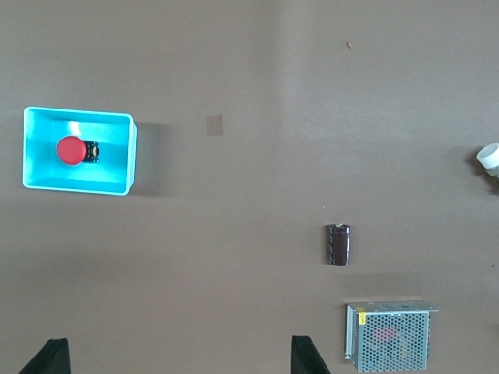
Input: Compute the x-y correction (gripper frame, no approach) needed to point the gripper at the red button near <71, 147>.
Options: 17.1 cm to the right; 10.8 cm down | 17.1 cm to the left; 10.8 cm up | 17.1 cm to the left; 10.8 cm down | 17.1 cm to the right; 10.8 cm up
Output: 17.1 cm to the left; 10.8 cm up
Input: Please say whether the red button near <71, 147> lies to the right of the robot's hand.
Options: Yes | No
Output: No
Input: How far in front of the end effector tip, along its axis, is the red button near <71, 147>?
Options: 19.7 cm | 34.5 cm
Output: 34.5 cm
